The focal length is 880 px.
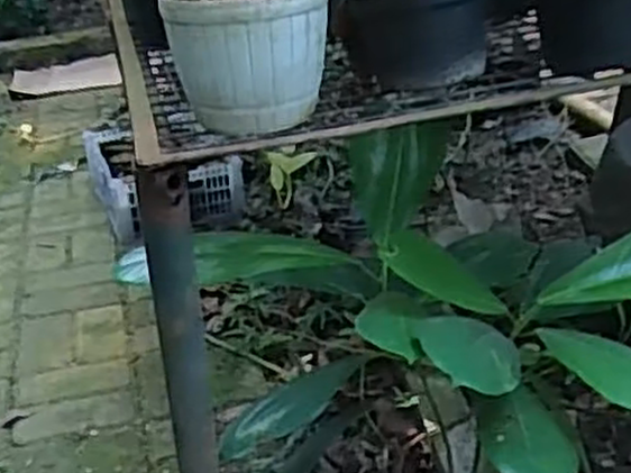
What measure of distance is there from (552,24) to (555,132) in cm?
146.1

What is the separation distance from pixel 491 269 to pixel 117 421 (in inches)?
25.35

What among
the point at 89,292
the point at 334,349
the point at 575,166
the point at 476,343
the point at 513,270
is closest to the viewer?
the point at 476,343

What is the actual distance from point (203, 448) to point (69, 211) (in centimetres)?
137.2

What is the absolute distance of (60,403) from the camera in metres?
1.45

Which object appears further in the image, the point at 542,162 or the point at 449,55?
the point at 542,162

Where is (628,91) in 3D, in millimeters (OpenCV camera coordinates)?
(694, -321, 2010)

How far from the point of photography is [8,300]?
1.76 m

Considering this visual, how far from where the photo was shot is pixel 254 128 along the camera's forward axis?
2.671 ft

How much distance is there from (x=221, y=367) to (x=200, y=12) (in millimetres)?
815

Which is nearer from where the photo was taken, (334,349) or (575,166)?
(334,349)

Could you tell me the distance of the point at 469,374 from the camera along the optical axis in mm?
794

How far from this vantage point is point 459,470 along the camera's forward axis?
1.15 m

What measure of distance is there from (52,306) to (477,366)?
115.5 centimetres

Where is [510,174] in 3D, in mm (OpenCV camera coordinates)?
(469, -148, 2156)

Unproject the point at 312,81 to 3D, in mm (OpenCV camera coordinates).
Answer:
(-3, -145, 830)

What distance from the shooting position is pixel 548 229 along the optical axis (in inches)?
77.41

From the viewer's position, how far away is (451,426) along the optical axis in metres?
1.16

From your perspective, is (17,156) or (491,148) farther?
(17,156)

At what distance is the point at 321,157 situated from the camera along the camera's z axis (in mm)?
2129

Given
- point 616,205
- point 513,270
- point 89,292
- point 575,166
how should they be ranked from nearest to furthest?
point 513,270, point 616,205, point 89,292, point 575,166

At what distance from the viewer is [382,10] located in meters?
0.89

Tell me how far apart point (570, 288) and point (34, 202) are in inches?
61.93
